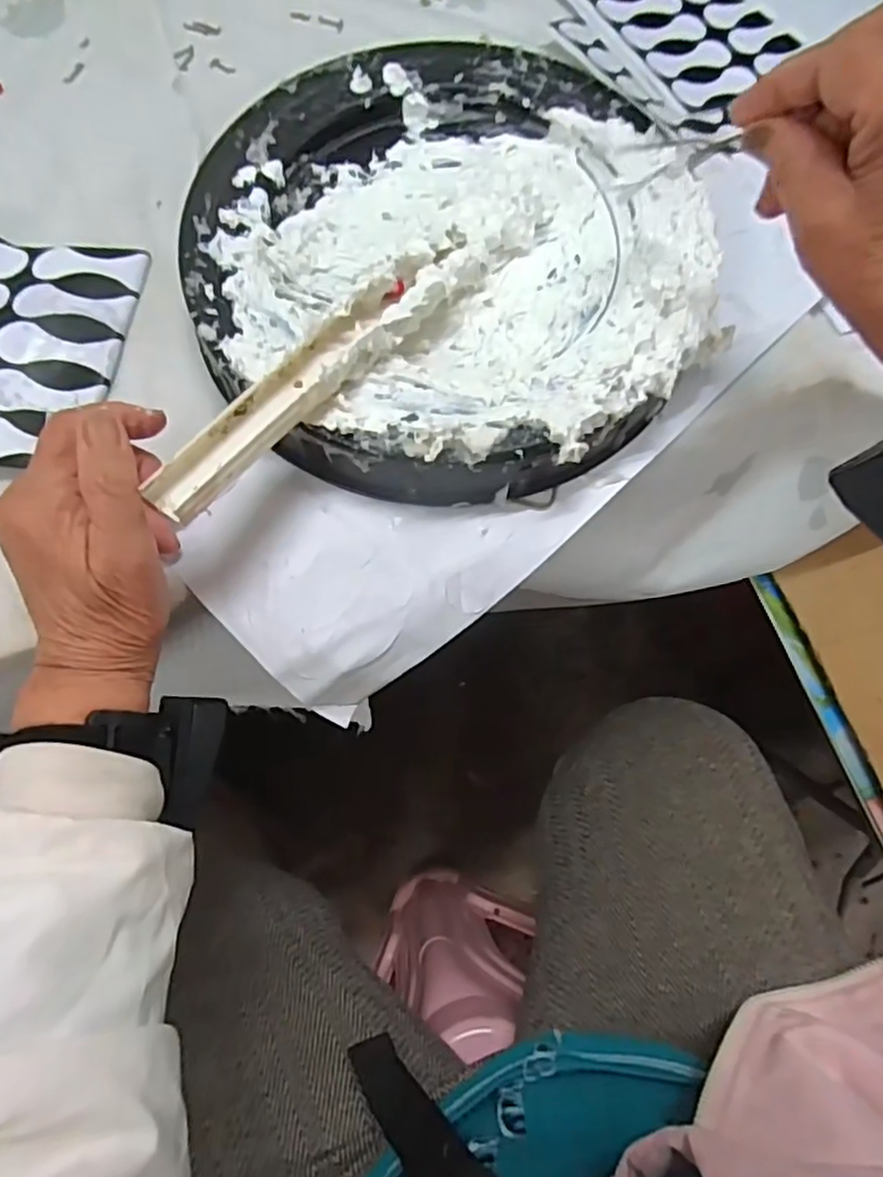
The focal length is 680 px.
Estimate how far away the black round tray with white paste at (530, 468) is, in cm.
36.8
